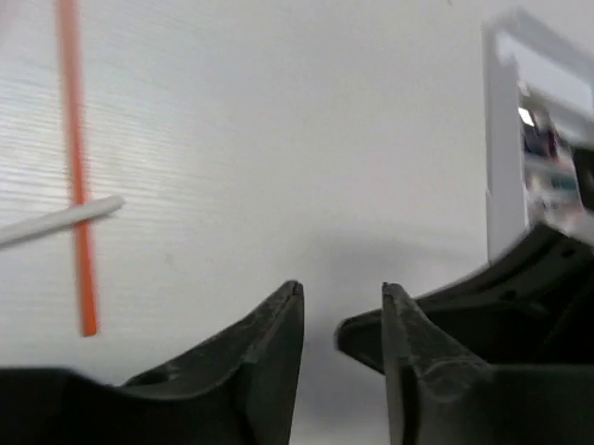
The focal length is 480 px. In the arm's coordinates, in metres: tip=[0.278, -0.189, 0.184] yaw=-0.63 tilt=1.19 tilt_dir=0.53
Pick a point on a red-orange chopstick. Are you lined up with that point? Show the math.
Red-orange chopstick: at (67, 7)
Where the gripper would land if lowered vertically: (142, 295)
Offset right in the image ≈ -0.051 m
Offset up in the image ≈ 0.153 m
Image right, in the arm's axes = (cos(yaw), sin(yaw)) = (cos(-0.63), sin(-0.63)) = (0.808, -0.589)
Image up, in the arm's axes = (-sin(yaw), cos(yaw)) = (0.589, 0.808)
Move = offset right * image right + offset up * image up = -0.051 * (0.808, -0.589) + 0.153 * (0.589, 0.808) = (0.049, 0.154) m
Goal = tip + move = (0.278, -0.189) + (0.049, 0.154) = (0.327, -0.035) m
Length of the move = sqrt(0.049^2 + 0.154^2) = 0.162 m
Lined up (within 0.02 m)? 0.162 >= 0.02, so no
